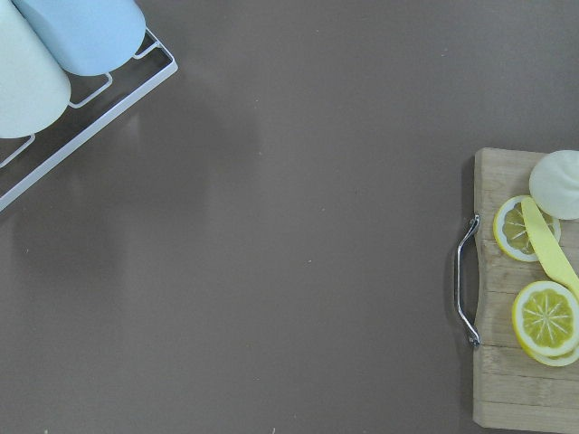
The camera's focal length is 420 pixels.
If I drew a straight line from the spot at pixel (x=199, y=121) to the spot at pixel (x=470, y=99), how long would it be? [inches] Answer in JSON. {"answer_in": 10.3}
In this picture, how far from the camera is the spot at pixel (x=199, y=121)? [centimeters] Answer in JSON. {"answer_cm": 40.0}
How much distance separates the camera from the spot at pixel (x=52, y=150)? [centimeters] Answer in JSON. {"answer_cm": 39.0}
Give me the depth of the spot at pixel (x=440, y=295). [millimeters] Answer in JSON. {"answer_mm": 372}
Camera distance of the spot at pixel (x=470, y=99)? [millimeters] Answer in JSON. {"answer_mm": 407}
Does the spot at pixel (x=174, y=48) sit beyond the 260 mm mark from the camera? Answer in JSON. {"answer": true}
